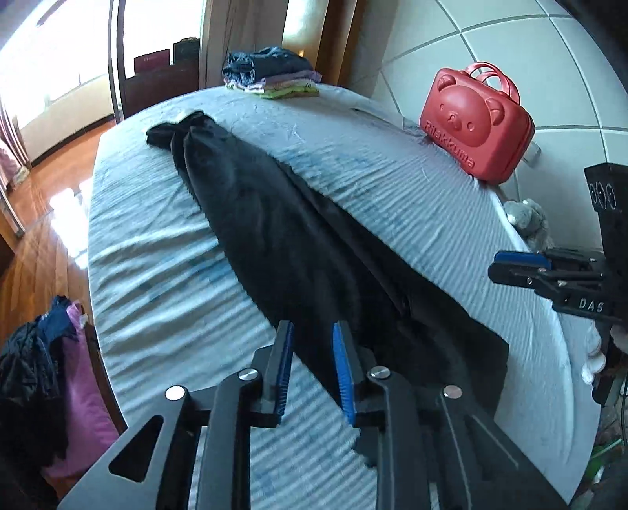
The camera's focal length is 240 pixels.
[request] The surface at (382, 186) is how far from the surface at (346, 106)? Tell me briefly.
[reply] Close to 44.1 cm.
[request] Depth to the surface at (168, 262), please. Answer in a sentence.
[reply] It's 22.4 cm away.
[request] I'd like to know how much farther the surface at (382, 186) is than the surface at (303, 355) from where the camera is. Tell me briefly.
[reply] by 17.0 cm
[request] What is the distance between the camera and the surface at (463, 239)? Tell me briefly.
[reply] Maybe 32.5 cm.
[request] Distance of the surface at (342, 168) from the lens? Tell me briefly.
[reply] 37.4 cm from the camera.
[request] Which of the surface at (323, 186) and the surface at (346, 106) is the camera farther from? Answer in a sentence.
[reply] I think the surface at (346, 106).
[request] distance between the surface at (463, 239) and the surface at (342, 168)? Tell me briefly.
[reply] 22.7 cm or so.
